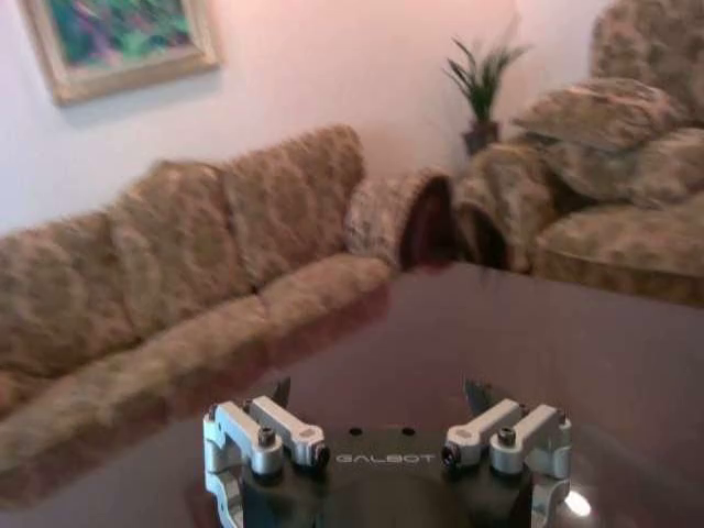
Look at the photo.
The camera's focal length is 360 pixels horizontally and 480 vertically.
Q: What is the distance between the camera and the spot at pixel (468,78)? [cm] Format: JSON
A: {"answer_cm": 248.7}
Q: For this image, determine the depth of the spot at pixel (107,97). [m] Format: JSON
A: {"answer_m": 1.852}
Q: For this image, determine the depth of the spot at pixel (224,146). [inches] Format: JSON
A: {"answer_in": 81.0}
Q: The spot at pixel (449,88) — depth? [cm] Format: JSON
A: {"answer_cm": 254.5}
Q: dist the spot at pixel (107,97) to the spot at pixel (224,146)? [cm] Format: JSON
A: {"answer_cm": 59.6}
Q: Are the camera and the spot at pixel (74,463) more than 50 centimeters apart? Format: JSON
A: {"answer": true}
